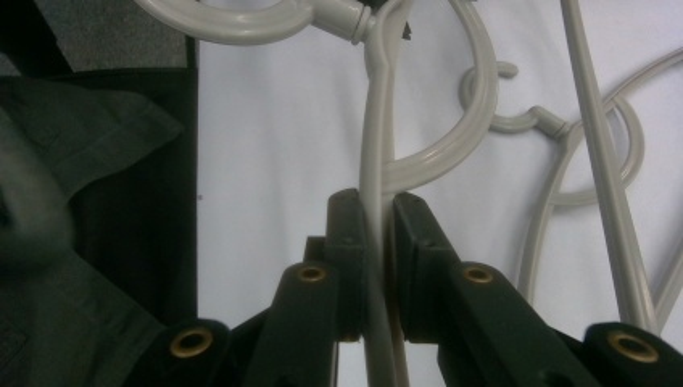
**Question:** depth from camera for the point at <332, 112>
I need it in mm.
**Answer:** 249 mm from the camera.

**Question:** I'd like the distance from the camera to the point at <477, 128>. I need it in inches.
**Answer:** Roughly 4 in from the viewpoint.

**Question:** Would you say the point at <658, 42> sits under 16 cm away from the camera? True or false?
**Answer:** False.

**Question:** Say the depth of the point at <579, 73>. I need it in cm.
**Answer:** 27 cm, roughly.

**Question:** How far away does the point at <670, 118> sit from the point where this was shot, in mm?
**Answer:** The depth is 270 mm.

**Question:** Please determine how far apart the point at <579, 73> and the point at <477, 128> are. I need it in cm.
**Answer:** Around 24 cm, point to point.

